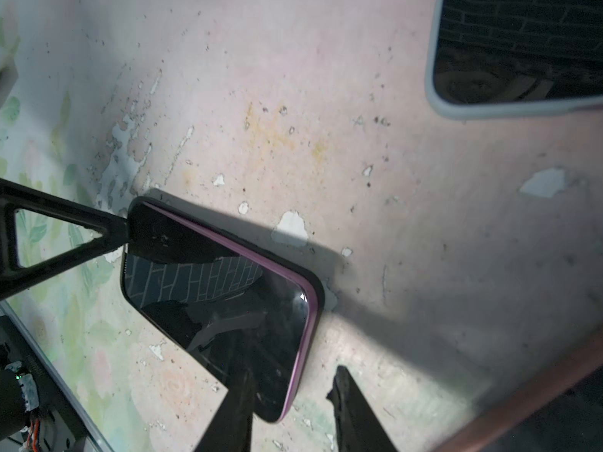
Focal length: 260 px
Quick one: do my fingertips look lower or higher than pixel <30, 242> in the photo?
The fingertips are lower in the photo.
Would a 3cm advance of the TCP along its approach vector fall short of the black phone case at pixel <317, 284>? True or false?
true
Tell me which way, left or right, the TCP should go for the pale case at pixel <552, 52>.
Going by the photo, right.
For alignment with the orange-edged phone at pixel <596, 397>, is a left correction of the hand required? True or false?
false
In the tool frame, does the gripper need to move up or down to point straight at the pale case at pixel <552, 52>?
It's up.
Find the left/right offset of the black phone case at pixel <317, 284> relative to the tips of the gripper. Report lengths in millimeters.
From here, 15mm right.
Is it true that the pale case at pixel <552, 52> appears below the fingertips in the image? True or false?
False.
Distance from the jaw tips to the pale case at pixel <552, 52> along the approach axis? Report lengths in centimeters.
I'd say 3.2cm.
